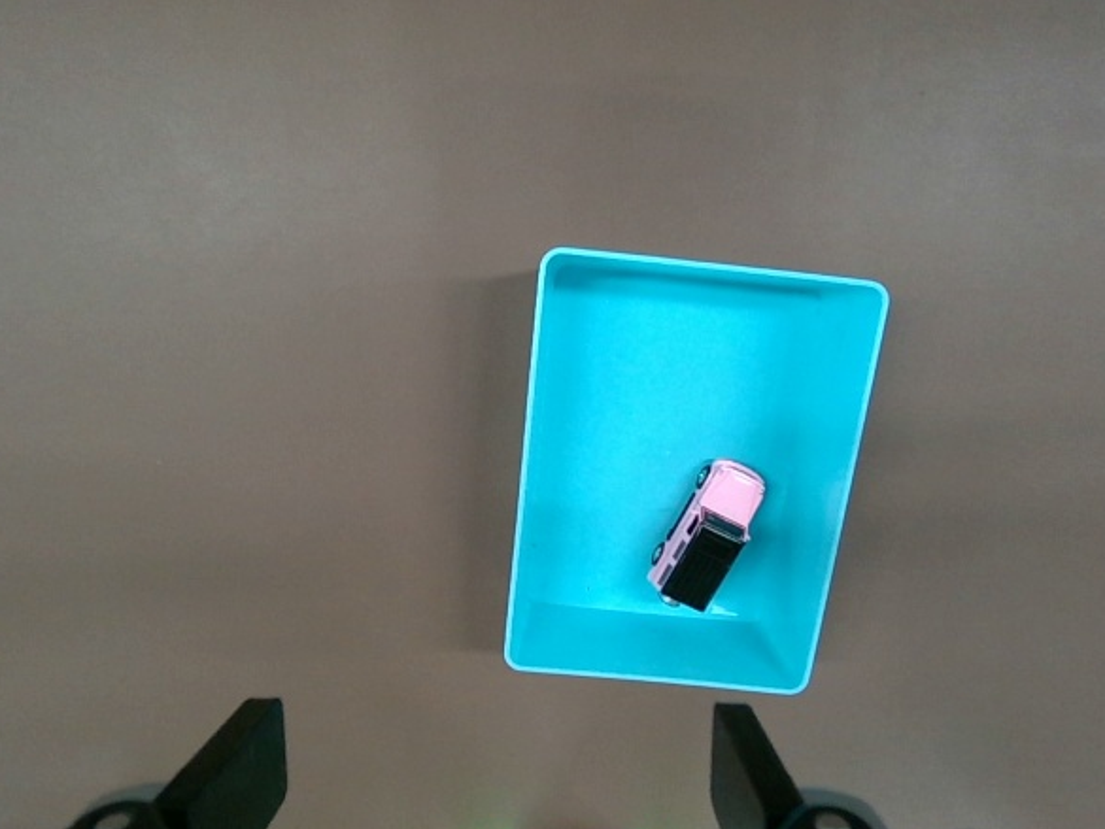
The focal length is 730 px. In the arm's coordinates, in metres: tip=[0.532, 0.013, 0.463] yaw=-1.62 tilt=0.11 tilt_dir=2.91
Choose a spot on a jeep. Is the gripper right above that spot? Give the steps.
Jeep: pixel (709, 535)
Where the gripper would land: (545, 403)
Gap right in the image ≈ 0.131 m
Gap up in the image ≈ -0.103 m
Image right, in the arm's axes = (cos(yaw), sin(yaw)) = (cos(-1.62), sin(-1.62)) = (-0.049, -0.999)
Image up, in the arm's axes = (-sin(yaw), cos(yaw)) = (0.999, -0.049)
Move = gap right * image right + gap up * image up = 0.131 * (-0.049, -0.999) + (-0.103) * (0.999, -0.049) = (-0.109, -0.126) m
Goal = tip + move = (0.532, 0.013) + (-0.109, -0.126) = (0.423, -0.113) m
Distance to move = sqrt((-0.109)^2 + (-0.126)^2) = 0.167 m
Lined up (within 0.02 m)? 0.167 >= 0.02, so no
